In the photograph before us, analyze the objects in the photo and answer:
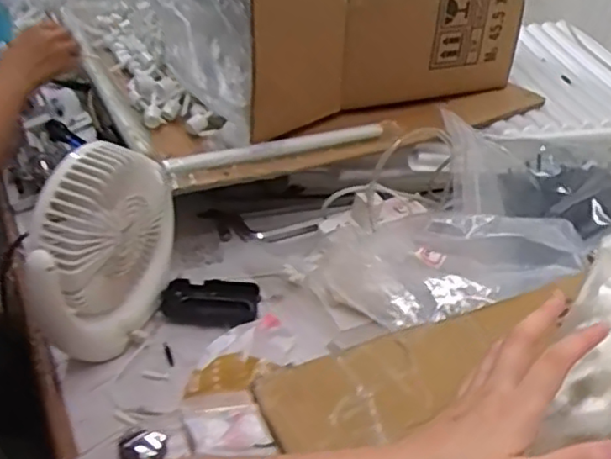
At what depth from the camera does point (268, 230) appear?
853 millimetres

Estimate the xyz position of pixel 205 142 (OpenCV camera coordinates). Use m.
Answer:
(-0.129, -0.112, 0.817)

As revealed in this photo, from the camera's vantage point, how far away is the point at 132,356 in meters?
0.669

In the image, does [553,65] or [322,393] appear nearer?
[322,393]

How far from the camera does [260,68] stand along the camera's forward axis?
0.765m

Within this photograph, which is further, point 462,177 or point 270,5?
point 462,177

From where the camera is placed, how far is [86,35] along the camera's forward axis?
3.488 ft

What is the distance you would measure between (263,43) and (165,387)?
0.407 meters

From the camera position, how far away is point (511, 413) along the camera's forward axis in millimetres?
352

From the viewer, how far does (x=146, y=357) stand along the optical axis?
688 mm

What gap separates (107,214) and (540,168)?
0.592 metres

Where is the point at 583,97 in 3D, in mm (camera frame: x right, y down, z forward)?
(445, -210, 1014)

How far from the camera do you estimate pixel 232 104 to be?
0.797 meters

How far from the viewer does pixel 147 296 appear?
0.721 m

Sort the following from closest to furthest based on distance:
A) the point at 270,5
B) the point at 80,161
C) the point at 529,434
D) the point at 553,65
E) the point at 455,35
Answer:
1. the point at 529,434
2. the point at 80,161
3. the point at 270,5
4. the point at 455,35
5. the point at 553,65

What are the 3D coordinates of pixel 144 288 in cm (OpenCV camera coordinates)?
(-18.2, 6.7, 71.5)

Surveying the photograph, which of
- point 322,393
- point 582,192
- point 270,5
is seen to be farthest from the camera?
point 582,192

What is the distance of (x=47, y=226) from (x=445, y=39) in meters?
0.613

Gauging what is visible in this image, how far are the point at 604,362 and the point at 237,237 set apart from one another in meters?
0.520

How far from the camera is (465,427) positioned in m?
0.358

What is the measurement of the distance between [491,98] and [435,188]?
0.599ft

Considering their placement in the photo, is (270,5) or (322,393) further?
(270,5)

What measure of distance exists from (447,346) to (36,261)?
1.167ft
